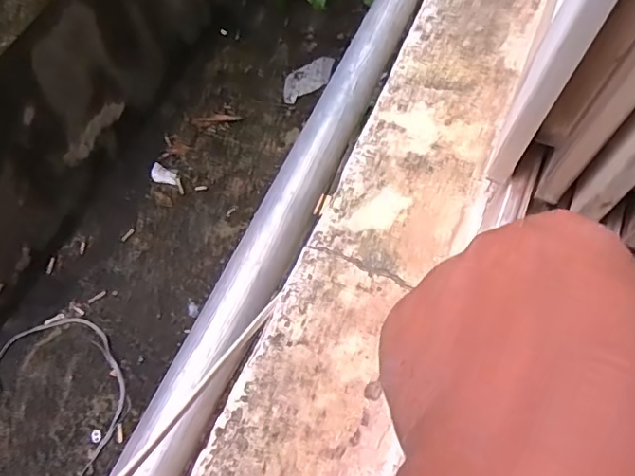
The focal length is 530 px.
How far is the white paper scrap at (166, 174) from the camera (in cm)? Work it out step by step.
Endpoints: (150, 169), (177, 184)
Actual size: about 8.5 cm
Size in pixels = sqrt((177 - 150)^2 + (184 - 169)^2) = 31 px
Distance = focal length * actual size / size in pixels = 530 * 8.5 / 31 = 145.3 cm
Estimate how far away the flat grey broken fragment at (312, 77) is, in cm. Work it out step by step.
Endpoints: (283, 92), (334, 62)
Actual size: about 18.9 cm
Size in pixels = sqrt((334 - 283)^2 + (92 - 62)^2) = 59 px
Distance = focal length * actual size / size in pixels = 530 * 18.9 / 59 = 169.8 cm
